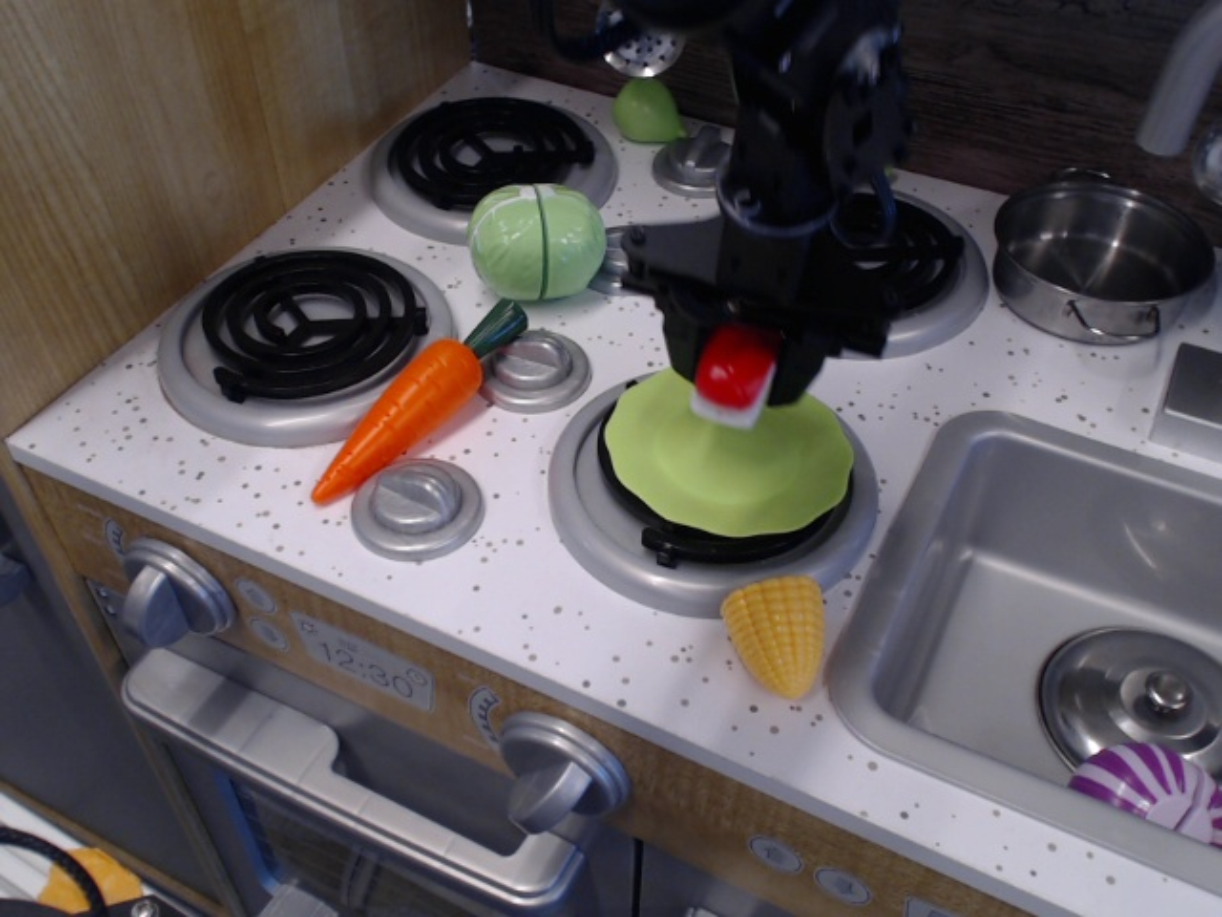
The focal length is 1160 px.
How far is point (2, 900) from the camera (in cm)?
26.4
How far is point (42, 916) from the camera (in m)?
0.26
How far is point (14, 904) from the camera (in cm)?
26.3
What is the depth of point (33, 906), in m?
0.26
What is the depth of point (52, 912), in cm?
26.2
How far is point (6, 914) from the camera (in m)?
0.26
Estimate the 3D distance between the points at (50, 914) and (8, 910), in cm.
1.0
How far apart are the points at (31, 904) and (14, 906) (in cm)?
0.4
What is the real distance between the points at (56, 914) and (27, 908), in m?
0.007
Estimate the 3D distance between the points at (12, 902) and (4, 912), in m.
0.002
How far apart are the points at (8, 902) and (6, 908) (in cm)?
0.1
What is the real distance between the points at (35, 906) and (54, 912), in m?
0.005
